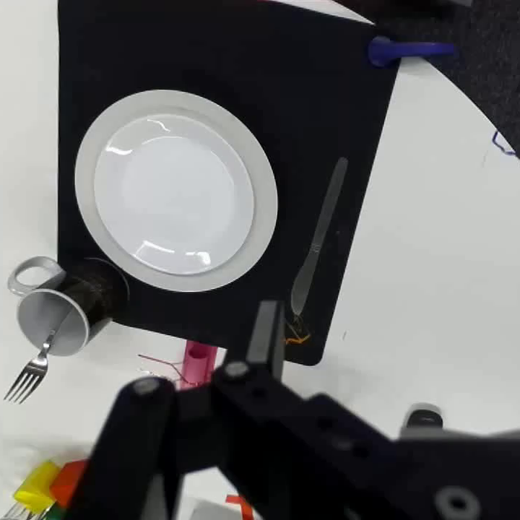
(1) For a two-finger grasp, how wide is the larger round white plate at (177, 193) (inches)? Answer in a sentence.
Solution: The larger round white plate at (177, 193) has a width of 9.5 inches.
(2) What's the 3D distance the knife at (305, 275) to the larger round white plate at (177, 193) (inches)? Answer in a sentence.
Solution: The direct distance between the knife at (305, 275) and the larger round white plate at (177, 193) works out to 7.4 inches.
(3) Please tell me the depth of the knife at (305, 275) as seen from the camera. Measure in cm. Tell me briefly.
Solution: The depth of the knife at (305, 275) is 63.6 centimetres.
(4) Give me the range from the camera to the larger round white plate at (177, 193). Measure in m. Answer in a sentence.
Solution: The z-distance from the camera to the larger round white plate at (177, 193) is 0.596 metres.
